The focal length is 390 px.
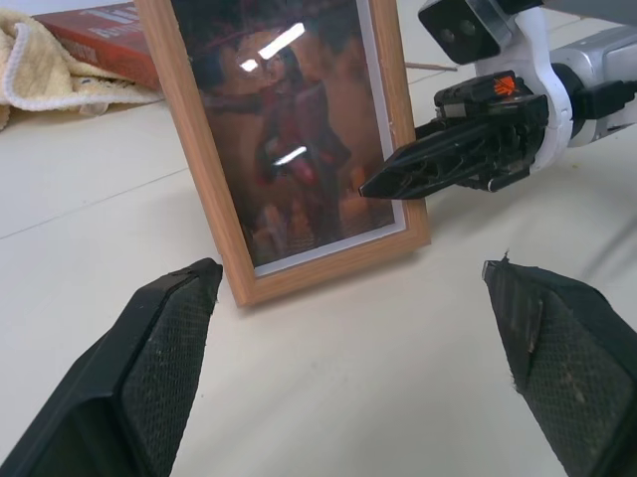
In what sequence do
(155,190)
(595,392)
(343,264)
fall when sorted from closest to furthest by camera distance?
(595,392), (343,264), (155,190)

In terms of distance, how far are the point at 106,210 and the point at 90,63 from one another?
26.5cm

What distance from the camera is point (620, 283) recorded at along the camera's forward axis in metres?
0.23

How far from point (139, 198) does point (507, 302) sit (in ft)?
0.89

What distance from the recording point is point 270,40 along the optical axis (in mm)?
187

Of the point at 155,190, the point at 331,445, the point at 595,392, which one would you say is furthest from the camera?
the point at 155,190

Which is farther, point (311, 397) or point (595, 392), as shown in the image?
point (311, 397)

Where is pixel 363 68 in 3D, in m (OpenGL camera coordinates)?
(0.023, 0.087, -0.198)

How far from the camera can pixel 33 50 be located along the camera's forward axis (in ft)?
1.26

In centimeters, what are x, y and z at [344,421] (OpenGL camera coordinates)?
(1.2, -8.2, -17.5)

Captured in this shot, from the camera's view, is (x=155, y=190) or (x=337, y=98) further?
(x=155, y=190)

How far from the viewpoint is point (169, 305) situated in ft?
0.24

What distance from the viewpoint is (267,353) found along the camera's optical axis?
0.660 ft

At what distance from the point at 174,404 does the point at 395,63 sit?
185mm

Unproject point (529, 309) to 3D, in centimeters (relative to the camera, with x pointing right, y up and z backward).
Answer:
(4.4, -1.5, -8.1)

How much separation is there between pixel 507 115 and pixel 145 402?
0.21m

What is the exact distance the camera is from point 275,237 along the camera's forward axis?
216 millimetres

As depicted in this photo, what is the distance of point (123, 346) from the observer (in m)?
0.06

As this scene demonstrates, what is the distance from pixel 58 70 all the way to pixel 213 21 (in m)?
0.32

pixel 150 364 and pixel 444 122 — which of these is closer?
pixel 150 364

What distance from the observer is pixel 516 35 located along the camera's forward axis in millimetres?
199

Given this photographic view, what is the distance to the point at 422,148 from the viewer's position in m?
0.20

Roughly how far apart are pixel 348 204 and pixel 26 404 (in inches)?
7.35
